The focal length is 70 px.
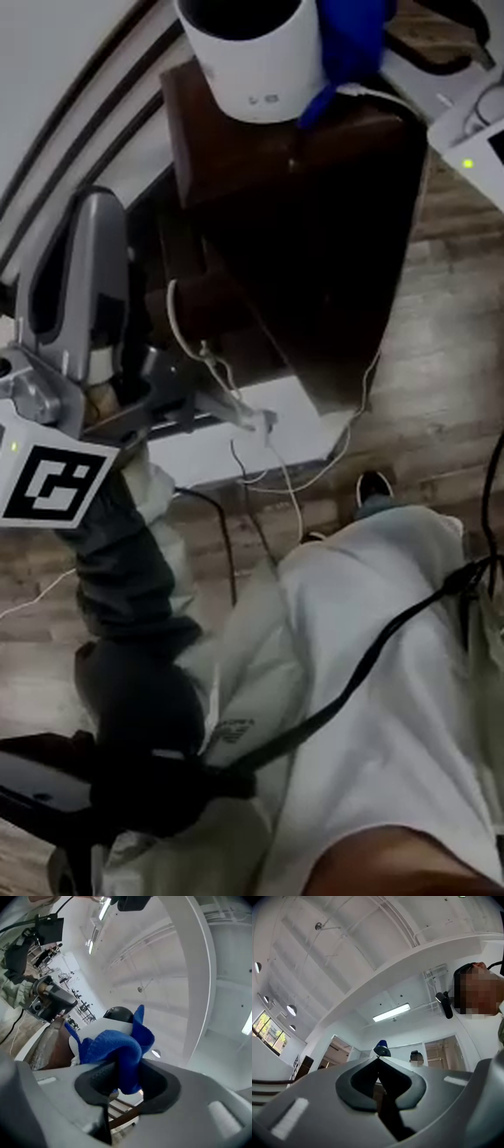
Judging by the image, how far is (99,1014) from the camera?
7.559 meters

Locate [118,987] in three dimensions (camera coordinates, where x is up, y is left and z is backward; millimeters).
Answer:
(2369, 533, -4797)

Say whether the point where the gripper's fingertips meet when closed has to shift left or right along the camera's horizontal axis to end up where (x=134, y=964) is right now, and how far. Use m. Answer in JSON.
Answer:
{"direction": "right", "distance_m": 0.315}

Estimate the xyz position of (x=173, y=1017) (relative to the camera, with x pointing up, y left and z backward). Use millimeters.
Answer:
(198, -2011, -2812)

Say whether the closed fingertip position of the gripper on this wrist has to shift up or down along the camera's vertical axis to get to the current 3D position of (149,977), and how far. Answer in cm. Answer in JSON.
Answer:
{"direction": "up", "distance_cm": 175.5}

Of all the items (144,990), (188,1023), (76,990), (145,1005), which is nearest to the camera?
(188,1023)

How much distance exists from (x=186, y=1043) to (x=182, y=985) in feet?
5.772

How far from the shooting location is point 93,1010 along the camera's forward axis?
725.0cm

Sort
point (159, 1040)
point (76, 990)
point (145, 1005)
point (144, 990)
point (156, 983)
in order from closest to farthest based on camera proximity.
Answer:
1. point (156, 983)
2. point (144, 990)
3. point (145, 1005)
4. point (159, 1040)
5. point (76, 990)

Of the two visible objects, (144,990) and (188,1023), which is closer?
(188,1023)

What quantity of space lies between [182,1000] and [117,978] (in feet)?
12.403

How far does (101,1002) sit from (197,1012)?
779.4 cm

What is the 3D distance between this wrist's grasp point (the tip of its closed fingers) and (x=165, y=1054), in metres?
5.878

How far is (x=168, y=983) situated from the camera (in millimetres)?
2072

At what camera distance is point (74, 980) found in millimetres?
6187

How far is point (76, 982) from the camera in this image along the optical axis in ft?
20.745

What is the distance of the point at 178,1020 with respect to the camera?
2673 millimetres

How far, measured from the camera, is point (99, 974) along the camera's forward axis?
506.1 cm

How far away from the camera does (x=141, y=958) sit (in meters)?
2.159

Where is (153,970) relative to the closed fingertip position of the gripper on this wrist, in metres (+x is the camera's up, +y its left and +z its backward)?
(1.857, -0.934, -2.063)

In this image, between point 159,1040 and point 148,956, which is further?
point 159,1040

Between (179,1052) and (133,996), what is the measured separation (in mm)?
4201

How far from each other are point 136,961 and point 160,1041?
15.056 feet

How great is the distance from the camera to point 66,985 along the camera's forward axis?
19.605 feet

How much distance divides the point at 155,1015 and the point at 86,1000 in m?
6.632

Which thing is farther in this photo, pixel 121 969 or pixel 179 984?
pixel 121 969

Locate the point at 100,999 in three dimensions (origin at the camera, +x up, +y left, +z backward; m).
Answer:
(2.286, 2.654, -7.256)
